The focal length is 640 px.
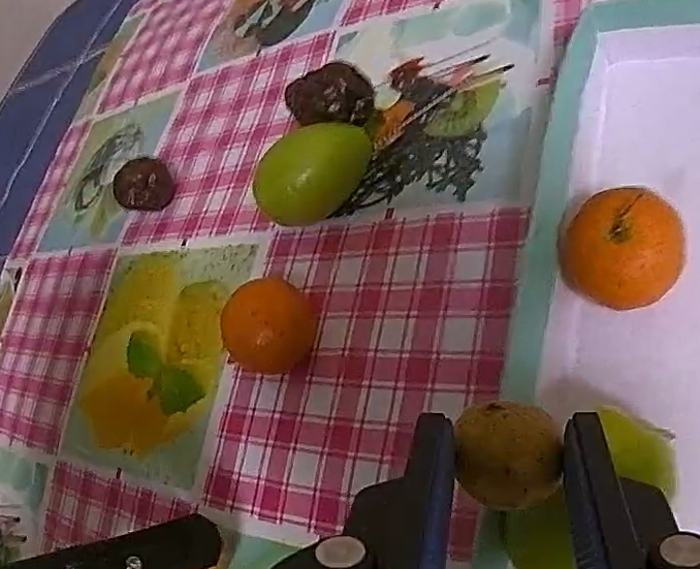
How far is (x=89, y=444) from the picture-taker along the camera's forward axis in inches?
11.78

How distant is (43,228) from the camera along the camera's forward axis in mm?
436

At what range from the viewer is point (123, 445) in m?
0.28

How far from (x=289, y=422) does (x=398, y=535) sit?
15.6 centimetres

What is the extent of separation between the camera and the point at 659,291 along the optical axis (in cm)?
16.1

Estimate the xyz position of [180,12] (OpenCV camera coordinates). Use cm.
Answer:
(-14.6, -21.3, 46.8)

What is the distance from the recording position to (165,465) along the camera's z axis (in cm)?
26.1

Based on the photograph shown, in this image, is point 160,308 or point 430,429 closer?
point 430,429

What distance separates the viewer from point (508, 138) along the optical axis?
0.24 m

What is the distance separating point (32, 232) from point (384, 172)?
318 millimetres

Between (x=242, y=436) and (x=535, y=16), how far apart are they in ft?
0.71

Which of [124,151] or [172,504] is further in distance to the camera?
[124,151]

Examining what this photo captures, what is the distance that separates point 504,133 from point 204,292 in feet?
0.50

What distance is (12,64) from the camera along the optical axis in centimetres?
88.7

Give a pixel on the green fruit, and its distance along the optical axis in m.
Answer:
(634, 454), 0.131 m

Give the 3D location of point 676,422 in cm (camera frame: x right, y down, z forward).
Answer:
(8.9, 4.0, 15.6)

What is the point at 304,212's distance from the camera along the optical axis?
25.5 centimetres

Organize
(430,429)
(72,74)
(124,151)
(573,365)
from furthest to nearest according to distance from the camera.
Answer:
(72,74) → (124,151) → (573,365) → (430,429)
